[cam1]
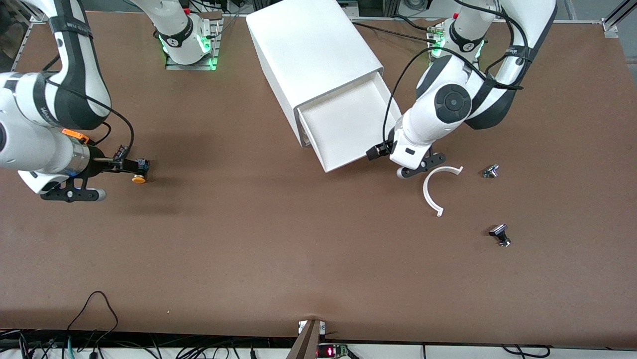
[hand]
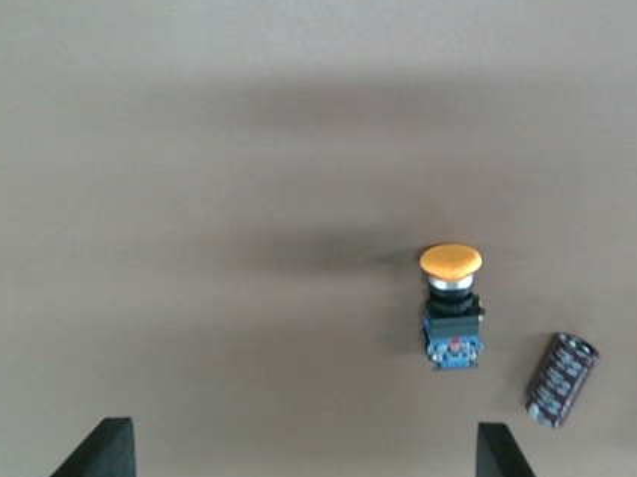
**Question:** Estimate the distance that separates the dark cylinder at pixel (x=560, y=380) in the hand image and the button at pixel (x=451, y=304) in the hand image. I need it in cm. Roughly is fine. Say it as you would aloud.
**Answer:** Ten centimetres.

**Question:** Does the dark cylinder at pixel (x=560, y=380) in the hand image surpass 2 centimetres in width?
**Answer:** Yep.

